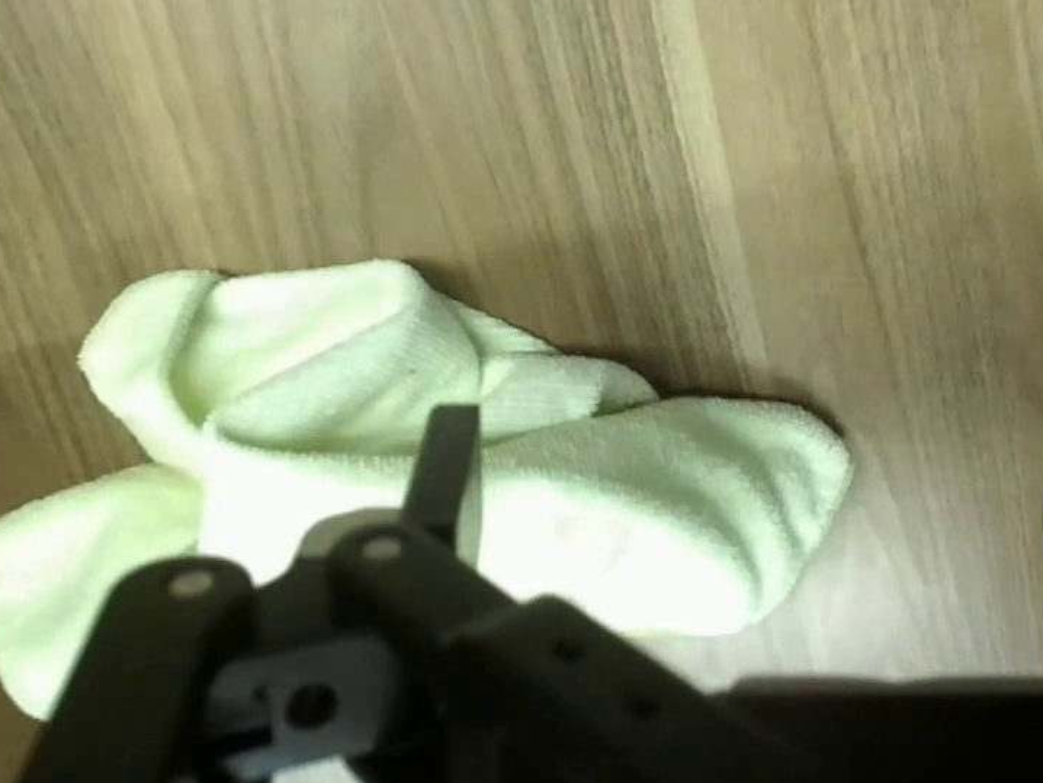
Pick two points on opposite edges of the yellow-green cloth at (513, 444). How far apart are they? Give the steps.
Physical size ≈ 25.3 cm
Opposite edges: (25, 504), (802, 410)
Apparent size = sqrt((802 - 25)^2 + (504 - 410)^2) = 783 px
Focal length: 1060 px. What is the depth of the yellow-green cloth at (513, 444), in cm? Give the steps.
Distance = focal length * physical size / apparent size = 1060 * 25.3 / 783 = 34.3 cm
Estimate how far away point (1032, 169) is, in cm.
33.5
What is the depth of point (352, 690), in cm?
11.4
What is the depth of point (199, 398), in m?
0.334
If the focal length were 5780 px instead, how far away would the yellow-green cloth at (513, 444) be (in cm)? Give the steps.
Distance = focal length * physical size / apparent size = 5780 * 25.3 / 783 = 186.8 cm
